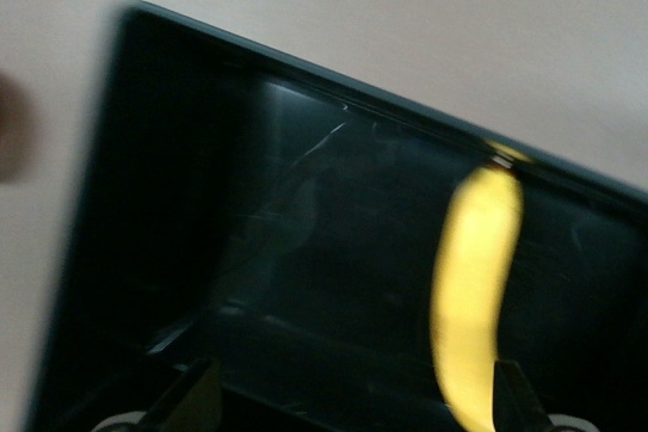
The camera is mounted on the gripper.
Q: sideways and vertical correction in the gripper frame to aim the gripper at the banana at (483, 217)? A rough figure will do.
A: Move 6 cm right and 5 cm up.
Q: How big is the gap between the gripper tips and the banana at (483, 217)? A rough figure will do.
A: 12 cm in a straight line.
